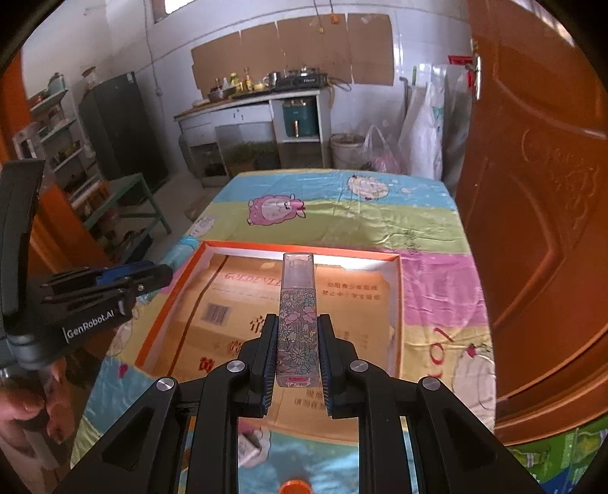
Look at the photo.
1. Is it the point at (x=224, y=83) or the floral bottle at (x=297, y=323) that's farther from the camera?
Comparing the floral bottle at (x=297, y=323) and the point at (x=224, y=83), the more distant object is the point at (x=224, y=83).
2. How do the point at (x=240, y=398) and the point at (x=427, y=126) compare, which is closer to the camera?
Looking at the point at (x=240, y=398) and the point at (x=427, y=126), the camera sits closer to the point at (x=240, y=398).
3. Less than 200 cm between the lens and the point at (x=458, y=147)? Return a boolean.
true
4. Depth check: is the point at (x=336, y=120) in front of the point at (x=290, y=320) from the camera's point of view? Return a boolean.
false
